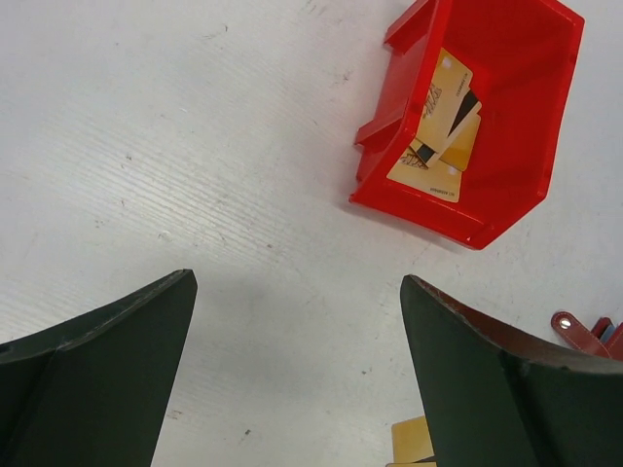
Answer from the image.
### Would moving the card left or right bring it to the horizontal centre of the image?
left

### i want the card at 453,77 where the red bin at 518,44 is. how far left/right, up/down and forward/back in camera terms? I need it in millimeters.
46 right; 19 up; 20 back

